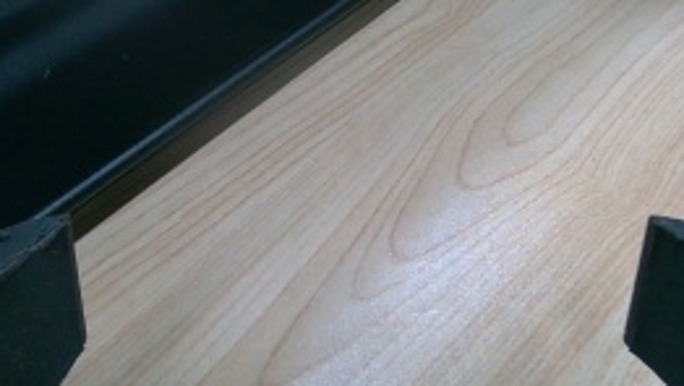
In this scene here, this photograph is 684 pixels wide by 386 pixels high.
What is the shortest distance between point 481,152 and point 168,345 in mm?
129

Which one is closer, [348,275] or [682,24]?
[348,275]

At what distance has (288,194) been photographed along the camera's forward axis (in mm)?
205

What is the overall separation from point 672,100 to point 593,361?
0.12 meters

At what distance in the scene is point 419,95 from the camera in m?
0.24

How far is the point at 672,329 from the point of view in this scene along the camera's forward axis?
9.3cm

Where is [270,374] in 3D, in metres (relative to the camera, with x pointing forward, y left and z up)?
(0.162, 0.021, -0.053)

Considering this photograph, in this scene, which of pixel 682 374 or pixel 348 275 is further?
pixel 348 275

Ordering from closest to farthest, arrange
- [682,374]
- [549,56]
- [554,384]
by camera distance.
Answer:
1. [682,374]
2. [554,384]
3. [549,56]

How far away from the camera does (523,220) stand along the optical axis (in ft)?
0.63

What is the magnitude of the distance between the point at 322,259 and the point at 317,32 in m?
0.11

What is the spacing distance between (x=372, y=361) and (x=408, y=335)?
14 millimetres

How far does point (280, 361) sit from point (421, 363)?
0.133 feet

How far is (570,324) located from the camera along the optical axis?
0.17 m

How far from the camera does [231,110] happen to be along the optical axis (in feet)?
0.78

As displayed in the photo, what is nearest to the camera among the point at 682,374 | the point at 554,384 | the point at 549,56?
the point at 682,374

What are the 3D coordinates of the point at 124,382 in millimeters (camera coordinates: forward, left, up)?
(162, 65, -56)

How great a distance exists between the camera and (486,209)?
0.646ft

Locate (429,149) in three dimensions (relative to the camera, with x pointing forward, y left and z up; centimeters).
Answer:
(21.6, -3.2, 1.6)

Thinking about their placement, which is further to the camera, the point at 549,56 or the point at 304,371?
the point at 549,56

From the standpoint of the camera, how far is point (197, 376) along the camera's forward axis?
163 mm

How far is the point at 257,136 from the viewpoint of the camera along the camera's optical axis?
8.84 inches
